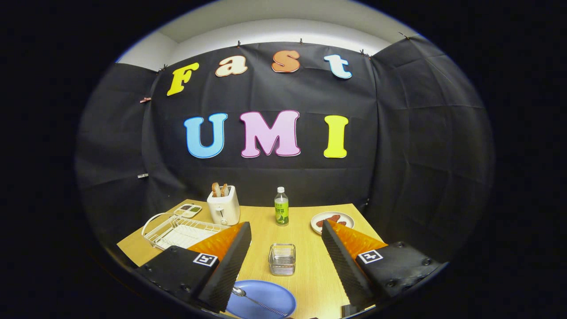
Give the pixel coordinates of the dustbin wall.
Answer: not visible
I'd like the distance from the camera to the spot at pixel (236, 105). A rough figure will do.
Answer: 30 inches
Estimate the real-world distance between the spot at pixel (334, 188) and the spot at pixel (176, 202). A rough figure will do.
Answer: 47 inches
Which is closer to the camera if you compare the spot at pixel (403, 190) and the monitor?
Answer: monitor not visible
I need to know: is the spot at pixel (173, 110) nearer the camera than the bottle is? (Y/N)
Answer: N
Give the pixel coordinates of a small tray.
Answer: (188, 209)
